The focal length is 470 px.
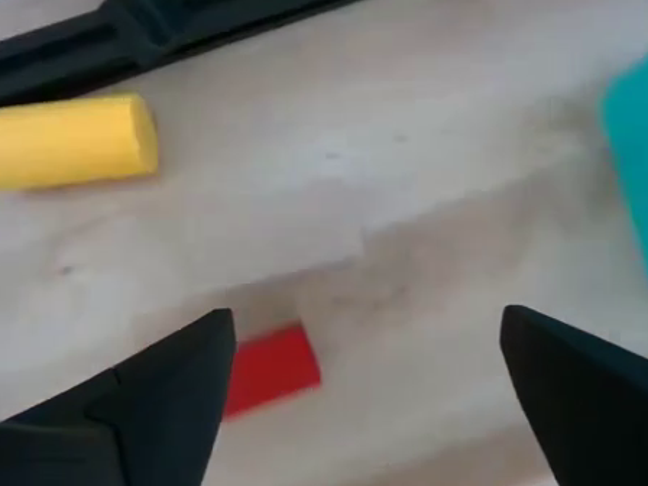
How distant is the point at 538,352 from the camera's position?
9.0 centimetres

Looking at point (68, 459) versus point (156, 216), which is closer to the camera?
point (68, 459)

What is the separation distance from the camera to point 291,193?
201mm

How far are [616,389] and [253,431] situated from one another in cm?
16.3

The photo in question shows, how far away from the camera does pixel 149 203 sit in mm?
197

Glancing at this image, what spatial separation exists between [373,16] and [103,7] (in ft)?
0.354

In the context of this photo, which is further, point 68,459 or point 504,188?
point 504,188

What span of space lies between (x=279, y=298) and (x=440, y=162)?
91mm

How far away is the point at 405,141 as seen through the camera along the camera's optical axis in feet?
0.668

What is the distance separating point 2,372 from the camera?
19.4 cm

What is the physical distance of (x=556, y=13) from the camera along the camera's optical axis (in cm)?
20.7

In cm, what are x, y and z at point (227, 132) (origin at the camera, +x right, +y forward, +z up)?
(-4.1, 19.9, 4.7)

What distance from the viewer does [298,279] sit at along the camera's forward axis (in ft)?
0.662

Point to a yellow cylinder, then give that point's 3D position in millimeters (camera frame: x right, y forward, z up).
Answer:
(58, 139), at (-94, 165, 37)

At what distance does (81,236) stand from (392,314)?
13.6cm

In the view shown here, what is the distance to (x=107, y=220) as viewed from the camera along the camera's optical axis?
0.643 ft

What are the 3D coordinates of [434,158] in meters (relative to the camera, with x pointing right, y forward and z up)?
(0.048, 0.205, 0.037)
